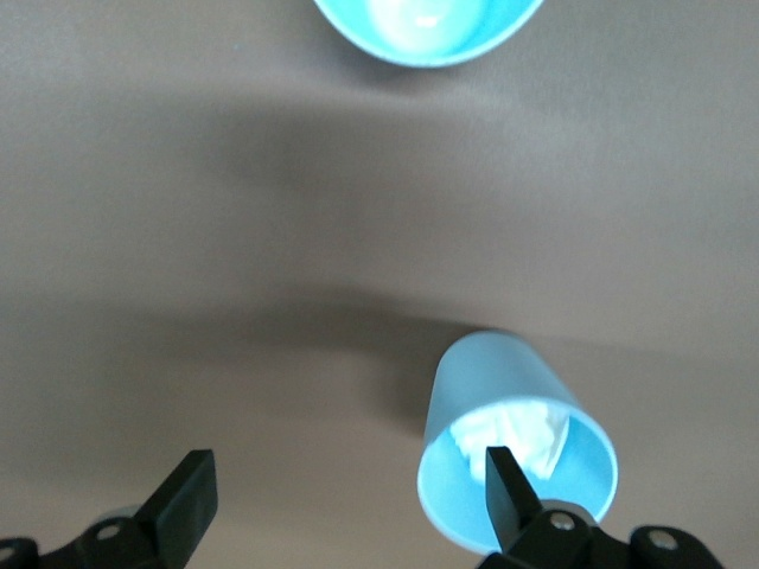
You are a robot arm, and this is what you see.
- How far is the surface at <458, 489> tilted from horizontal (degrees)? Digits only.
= 80
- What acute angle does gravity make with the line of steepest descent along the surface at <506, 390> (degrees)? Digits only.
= 6
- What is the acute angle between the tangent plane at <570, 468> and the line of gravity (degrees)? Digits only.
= 9
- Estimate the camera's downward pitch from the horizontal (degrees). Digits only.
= 70
